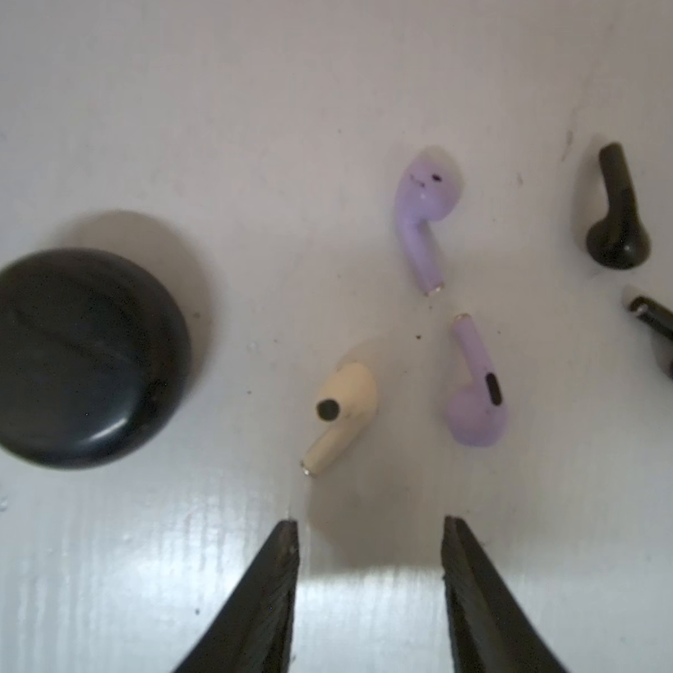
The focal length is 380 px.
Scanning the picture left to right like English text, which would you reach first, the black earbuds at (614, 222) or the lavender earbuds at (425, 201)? The lavender earbuds.
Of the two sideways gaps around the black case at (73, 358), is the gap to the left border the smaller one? Yes.
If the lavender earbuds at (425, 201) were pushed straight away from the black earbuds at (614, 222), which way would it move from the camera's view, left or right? Left.
